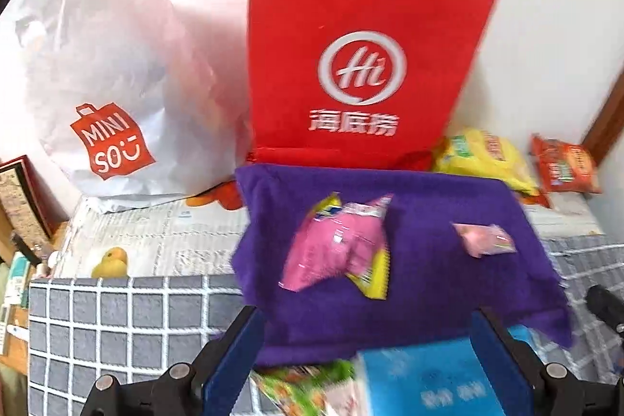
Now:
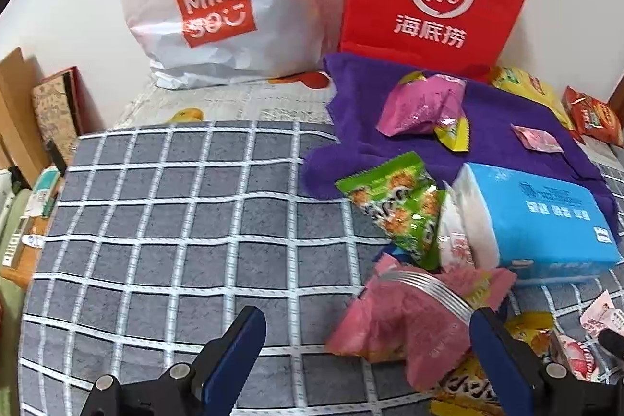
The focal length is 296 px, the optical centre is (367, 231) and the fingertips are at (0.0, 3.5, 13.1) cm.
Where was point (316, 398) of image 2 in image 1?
out of view
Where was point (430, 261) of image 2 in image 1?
out of view
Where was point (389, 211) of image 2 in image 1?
[283, 405]
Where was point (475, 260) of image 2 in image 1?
out of view
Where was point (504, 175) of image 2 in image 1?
[402, 367]
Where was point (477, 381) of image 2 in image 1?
out of view
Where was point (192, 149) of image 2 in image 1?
[119, 313]
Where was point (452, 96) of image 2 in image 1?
[361, 242]
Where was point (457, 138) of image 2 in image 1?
[372, 285]
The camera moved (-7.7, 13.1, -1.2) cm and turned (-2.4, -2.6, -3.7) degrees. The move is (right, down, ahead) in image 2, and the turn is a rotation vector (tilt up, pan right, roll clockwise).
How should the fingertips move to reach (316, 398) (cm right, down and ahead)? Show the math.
In image 1: out of view, so can't triangulate
Depth ≈ 14.8 cm
Right of the camera ≈ -3.0 cm
Down from the camera ≈ 9.6 cm
From the fingertips = (right, down, depth) − fingertips = (-3.0, 9.6, 14.8) − (0.0, 3.5, 13.1) = (-3.0, 6.1, 1.7) cm
Between the fingers? no
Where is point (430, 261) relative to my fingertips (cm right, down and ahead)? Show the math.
In image 1: out of view, so can't triangulate
Depth ≈ 20.7 cm
Right of the camera = (x − centre x) × depth ÷ focal length = (430 − 367) × 20.7 ÷ 296 = 4.4 cm
Down from the camera = (y − centre y) × depth ÷ focal length = (261 − 231) × 20.7 ÷ 296 = 2.1 cm
From the fingertips = (right, down, depth) − fingertips = (4.4, 2.1, 20.7) − (0.0, 3.5, 13.1) = (4.4, -1.4, 7.6) cm
Between the fingers? no
